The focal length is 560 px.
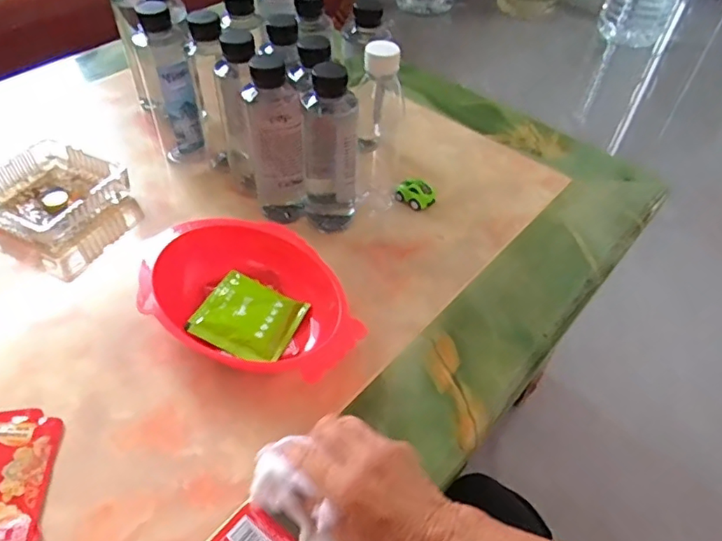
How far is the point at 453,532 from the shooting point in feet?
1.147

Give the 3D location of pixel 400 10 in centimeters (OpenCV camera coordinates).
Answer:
(14.7, -96.5, 206.3)

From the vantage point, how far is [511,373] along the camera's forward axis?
49.8 centimetres

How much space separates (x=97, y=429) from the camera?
0.442 m

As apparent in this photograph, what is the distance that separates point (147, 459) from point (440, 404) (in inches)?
9.36

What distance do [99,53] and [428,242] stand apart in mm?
543

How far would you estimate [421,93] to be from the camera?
0.809 m

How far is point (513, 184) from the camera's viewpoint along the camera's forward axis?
0.672m

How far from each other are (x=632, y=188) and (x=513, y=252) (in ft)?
0.657

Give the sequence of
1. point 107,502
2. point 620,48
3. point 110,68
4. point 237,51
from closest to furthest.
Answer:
point 107,502 → point 237,51 → point 110,68 → point 620,48

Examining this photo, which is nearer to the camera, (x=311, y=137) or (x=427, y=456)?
(x=427, y=456)

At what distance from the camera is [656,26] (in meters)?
1.782

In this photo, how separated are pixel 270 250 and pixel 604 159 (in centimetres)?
45.9

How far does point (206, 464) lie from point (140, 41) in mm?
423

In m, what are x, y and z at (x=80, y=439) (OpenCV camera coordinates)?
(-0.219, 0.133, 0.435)

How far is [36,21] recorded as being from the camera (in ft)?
3.518

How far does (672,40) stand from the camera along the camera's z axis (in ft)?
7.671

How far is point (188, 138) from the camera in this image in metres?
0.634

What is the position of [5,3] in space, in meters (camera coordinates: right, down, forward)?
(-0.671, -0.504, 1.050)

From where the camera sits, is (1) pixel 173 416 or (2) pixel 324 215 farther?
(2) pixel 324 215

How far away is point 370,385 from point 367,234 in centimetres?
18.1

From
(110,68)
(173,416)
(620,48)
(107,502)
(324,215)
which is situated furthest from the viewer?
(620,48)

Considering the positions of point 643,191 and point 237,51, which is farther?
point 643,191
